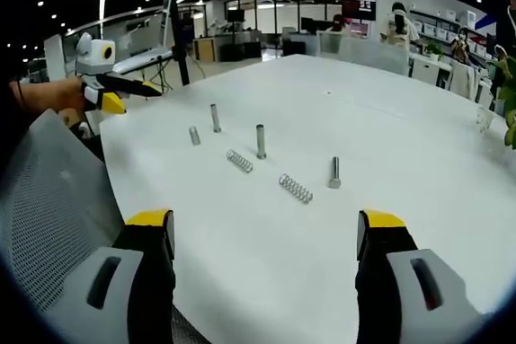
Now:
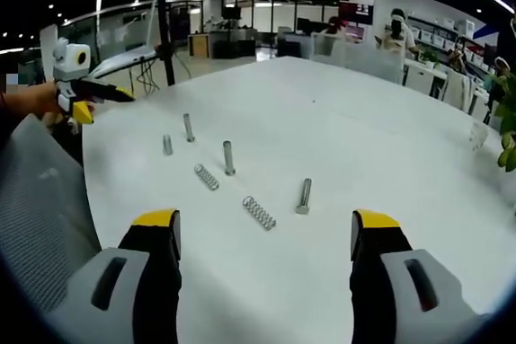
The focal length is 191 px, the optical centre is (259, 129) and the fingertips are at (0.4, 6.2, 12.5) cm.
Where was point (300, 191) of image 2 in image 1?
[330, 168]
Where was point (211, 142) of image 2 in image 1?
[239, 130]
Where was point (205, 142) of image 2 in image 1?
[232, 131]
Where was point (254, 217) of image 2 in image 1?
[291, 193]
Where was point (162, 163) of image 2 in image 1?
[190, 153]
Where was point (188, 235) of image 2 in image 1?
[220, 218]
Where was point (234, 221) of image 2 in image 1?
[269, 199]
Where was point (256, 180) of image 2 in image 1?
[287, 161]
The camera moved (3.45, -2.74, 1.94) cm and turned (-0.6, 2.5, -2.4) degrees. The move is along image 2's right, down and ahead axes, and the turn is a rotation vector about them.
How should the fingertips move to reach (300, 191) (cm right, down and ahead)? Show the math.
In image 1: (330, 168)
Lens distortion: small
Without the rotation = (330, 168) rotated by (0.6, -2.5, 2.4) degrees = (319, 168)
Disparity in y = 168 − 191 = -23 px
Pixels from centre = 168 − 129 = 39 px
Depth = (focal length × move down − pixels from centre × move ahead) / disparity = (191 × (-2.74) − 39 × 1.94) / (-23) = (-523.34 − 75.66) / (-23) = -599 / (-23) = 26.0 cm
Right of the camera ≈ 5.9 cm
Down from the camera ≈ 8.9 cm
Offset = (right, down, depth) − fingertips = (5.9, 8.9, 26.0) − (0.4, 6.2, 12.5) = (5.5, 2.7, 13.5) cm
Is that point where the fingertips would close? no
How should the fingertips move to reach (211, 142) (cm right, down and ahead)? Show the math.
In image 1: (239, 130)
Lens distortion: too large to triangulate
Depth ≈ 36.5 cm
Right of the camera ≈ -9.4 cm
Down from the camera ≈ 2.5 cm
Offset = (right, down, depth) − fingertips = (-9.4, 2.5, 36.5) − (0.4, 6.2, 12.5) = (-9.8, -3.7, 24.0) cm
Is that point where the fingertips would close? no
